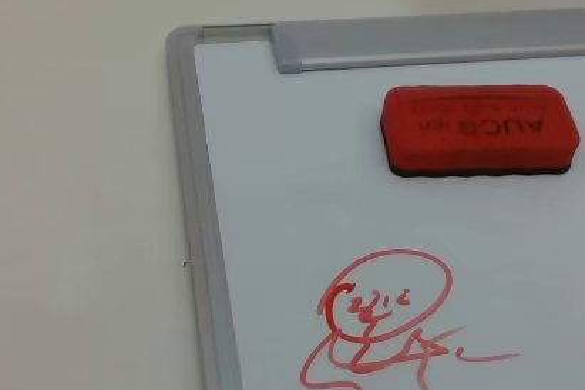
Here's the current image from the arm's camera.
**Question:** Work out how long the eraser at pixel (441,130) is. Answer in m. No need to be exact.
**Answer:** Lengthwise, the eraser at pixel (441,130) comes in at around 0.11 metres.

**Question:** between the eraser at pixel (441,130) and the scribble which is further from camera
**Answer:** Ranking the eraser at pixel (441,130) and the scribble by depth, the farther comes out as the eraser.

